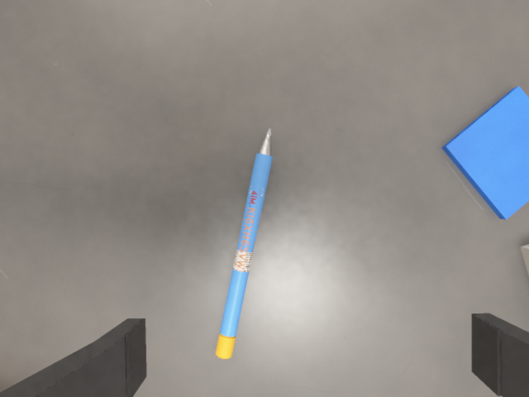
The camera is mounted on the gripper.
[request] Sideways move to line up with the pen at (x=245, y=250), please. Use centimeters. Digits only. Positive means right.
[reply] -2.6
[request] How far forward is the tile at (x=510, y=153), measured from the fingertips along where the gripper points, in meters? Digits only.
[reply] 0.093
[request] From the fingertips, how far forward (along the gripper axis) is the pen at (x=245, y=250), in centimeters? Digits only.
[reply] 8.8
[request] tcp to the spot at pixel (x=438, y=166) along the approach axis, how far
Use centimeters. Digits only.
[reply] 9.9
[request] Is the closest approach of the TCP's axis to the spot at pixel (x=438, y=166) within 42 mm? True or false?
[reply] False.
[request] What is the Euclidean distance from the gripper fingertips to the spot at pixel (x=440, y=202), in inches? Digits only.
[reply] 5.3
